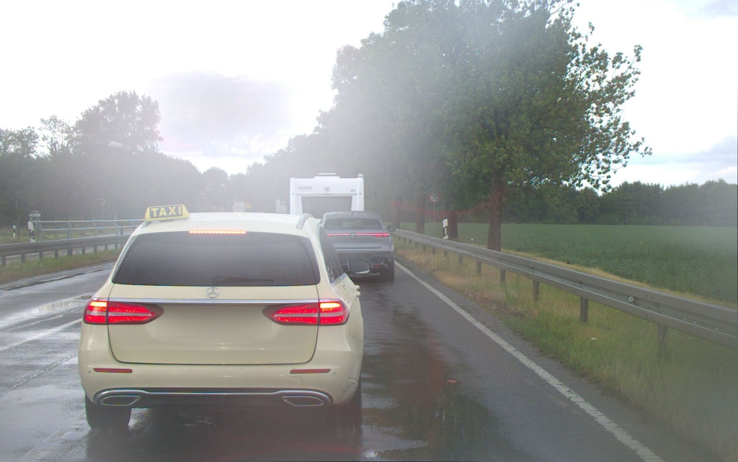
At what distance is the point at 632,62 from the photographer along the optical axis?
49.8 meters

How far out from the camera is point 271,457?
781 cm

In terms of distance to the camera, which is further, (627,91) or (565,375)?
(627,91)

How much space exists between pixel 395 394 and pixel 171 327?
136cm

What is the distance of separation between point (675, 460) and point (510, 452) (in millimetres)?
1016

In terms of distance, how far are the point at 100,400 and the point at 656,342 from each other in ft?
27.7

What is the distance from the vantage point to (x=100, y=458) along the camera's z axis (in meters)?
7.84

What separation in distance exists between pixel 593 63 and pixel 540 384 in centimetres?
4212

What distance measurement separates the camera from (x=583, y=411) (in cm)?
999

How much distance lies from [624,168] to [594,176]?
579 cm

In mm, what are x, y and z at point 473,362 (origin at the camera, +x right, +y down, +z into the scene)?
(1089, 1374, 13444)

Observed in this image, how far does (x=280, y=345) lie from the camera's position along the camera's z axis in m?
7.86

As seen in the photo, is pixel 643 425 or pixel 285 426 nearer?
pixel 285 426

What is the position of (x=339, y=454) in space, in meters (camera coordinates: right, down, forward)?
(-0.16, 1.34, 7.76)

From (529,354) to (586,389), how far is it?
2894 millimetres

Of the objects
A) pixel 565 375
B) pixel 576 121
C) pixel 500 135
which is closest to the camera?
pixel 565 375

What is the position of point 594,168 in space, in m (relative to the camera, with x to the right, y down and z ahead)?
(8.35, -2.12, 48.33)

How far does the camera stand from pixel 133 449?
7.74m

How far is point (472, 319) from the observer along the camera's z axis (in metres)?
18.3

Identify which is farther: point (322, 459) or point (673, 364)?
point (673, 364)

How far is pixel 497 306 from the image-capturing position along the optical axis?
20240mm

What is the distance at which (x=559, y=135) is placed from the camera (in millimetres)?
51854

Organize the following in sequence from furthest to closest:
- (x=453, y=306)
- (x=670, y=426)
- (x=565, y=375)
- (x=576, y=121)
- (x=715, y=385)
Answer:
1. (x=576, y=121)
2. (x=453, y=306)
3. (x=565, y=375)
4. (x=715, y=385)
5. (x=670, y=426)
